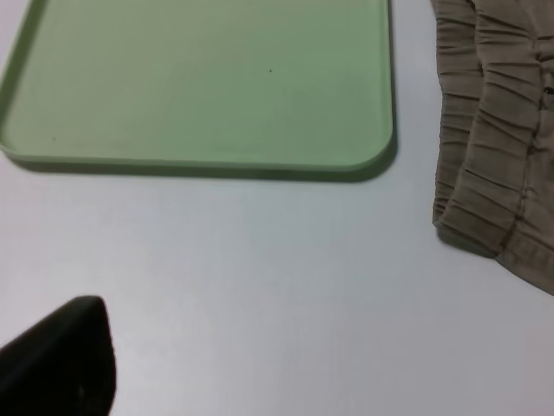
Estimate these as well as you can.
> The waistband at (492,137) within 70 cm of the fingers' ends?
Yes
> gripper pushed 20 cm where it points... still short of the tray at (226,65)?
Yes
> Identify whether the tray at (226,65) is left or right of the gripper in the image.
Left
